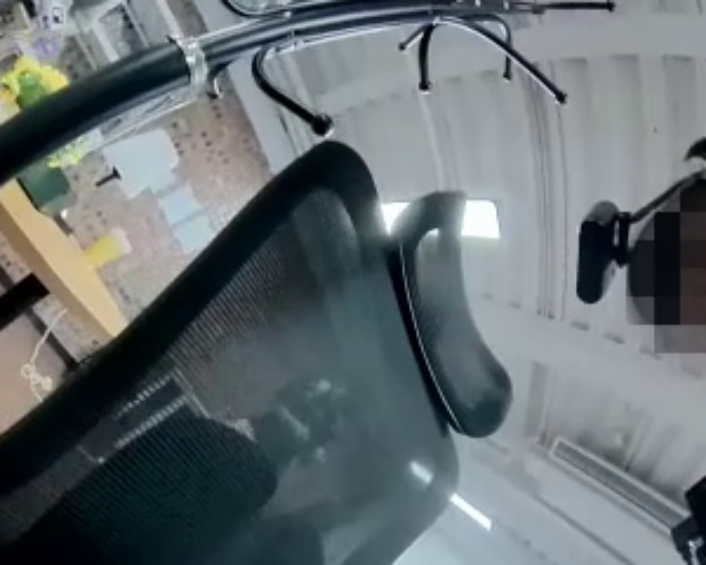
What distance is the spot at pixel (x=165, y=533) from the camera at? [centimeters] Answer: 18.0 centimeters
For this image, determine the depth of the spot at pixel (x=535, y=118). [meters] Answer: 1.710 meters
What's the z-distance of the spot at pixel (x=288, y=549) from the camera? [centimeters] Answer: 26.0 centimeters
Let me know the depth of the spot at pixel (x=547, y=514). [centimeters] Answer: 227.1 centimeters
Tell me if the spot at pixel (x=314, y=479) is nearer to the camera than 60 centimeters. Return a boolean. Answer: True
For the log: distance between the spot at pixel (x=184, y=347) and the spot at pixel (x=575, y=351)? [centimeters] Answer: 218.6 centimeters
